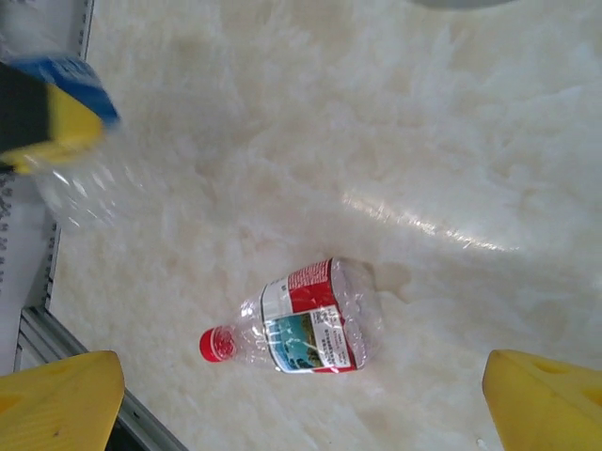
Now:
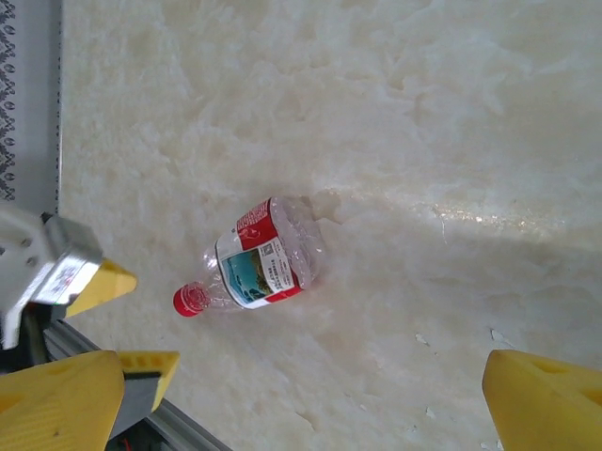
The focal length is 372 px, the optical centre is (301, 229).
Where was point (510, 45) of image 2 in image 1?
out of view
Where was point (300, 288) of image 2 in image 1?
[356, 368]
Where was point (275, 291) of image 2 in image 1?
[326, 365]
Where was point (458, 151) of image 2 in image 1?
[564, 262]
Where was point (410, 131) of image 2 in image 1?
[509, 225]
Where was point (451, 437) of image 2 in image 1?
out of view
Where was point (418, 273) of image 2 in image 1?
hidden
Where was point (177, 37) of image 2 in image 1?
[234, 48]
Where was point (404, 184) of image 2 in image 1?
[492, 280]
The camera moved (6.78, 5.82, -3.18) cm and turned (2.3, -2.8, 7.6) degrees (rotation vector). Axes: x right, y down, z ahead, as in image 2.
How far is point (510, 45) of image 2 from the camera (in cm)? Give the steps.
Same point in image 1: out of view, so can't triangulate
Estimated depth ≈ 22.4 cm
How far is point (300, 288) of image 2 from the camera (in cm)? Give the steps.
Same point in image 1: (356, 368)
Lens distortion: small
With the camera's turn undone = (356, 368) rotated by (-2.3, 2.8, -7.6) degrees = (395, 377)
Parallax in x = 395 - 300 = 95 px
Pixels from centre = 395 - 301 = 94 px
Depth = (focal length × move right - pixels from centre × move ahead) / parallax = (372 × 6.78 - 94 × (-3.18)) / 95 = (2522.16 - (-298.92)) / 95 = 2821.08 / 95 = 29.7 cm
